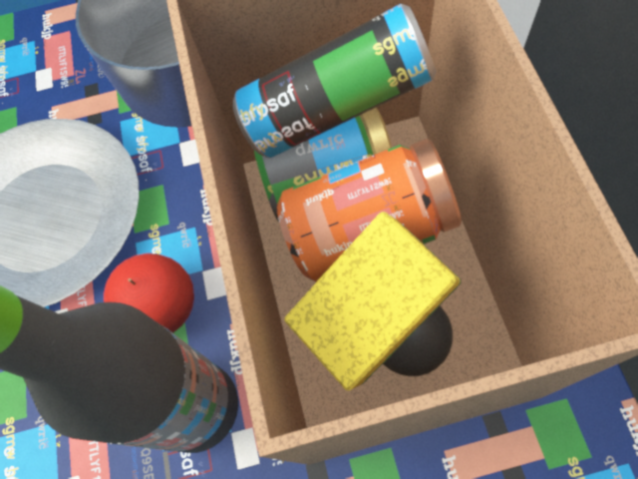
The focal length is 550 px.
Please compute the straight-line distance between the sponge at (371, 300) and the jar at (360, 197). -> 7.1cm
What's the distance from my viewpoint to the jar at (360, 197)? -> 35.5cm
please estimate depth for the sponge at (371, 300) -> 32.2cm
